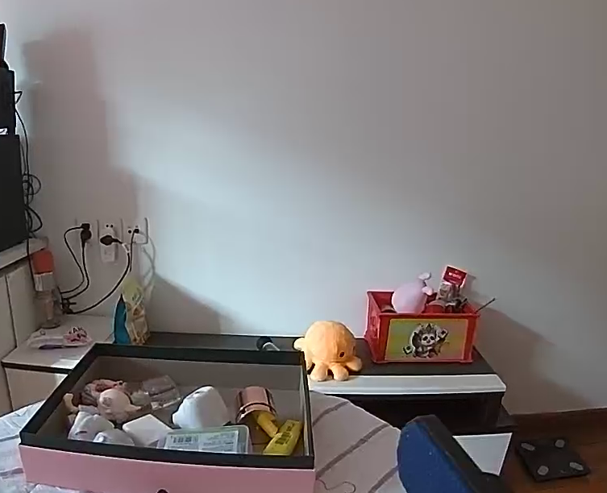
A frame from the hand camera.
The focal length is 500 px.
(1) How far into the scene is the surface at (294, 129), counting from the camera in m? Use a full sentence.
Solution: Seen from the camera, the surface at (294, 129) lies at a depth of 1.56 metres.
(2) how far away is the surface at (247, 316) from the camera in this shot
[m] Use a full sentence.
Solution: Measured from the camera, the surface at (247, 316) is 1.65 metres away.
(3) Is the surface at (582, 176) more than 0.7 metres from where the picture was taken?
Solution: yes
